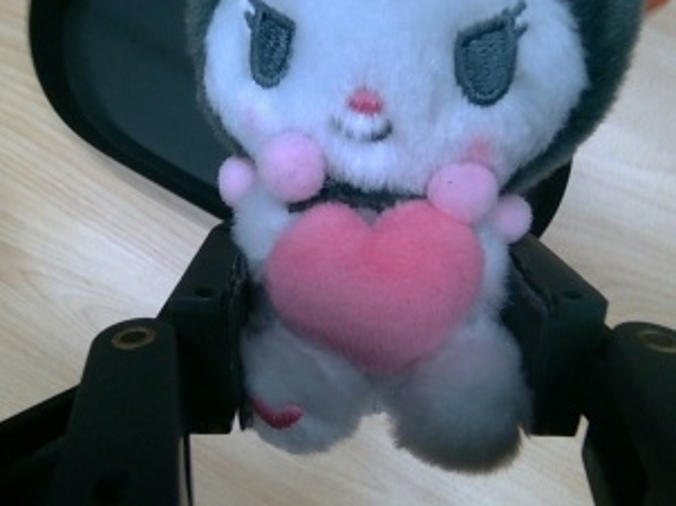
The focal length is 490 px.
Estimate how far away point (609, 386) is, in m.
0.07
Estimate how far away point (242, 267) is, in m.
0.09
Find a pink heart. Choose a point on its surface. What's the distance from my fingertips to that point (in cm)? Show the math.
Where the fingertips would meet: pixel (364, 265), depth ≈ 11.2 cm
Pink heart: pixel (374, 287), depth ≈ 7.1 cm
Ahead = object depth - fingertip depth = 7.1 - 11.2 = -4.1 cm
Right of the fingertips ≈ -0.2 cm
Down from the fingertips ≈ 0.1 cm
Straight-line distance = sqrt(ahead^2 + right^2 + down^2) = sqrt((-4.1)^2 + (-0.2)^2 + 0.1^2) = 4.1 cm
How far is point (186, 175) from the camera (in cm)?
28.0
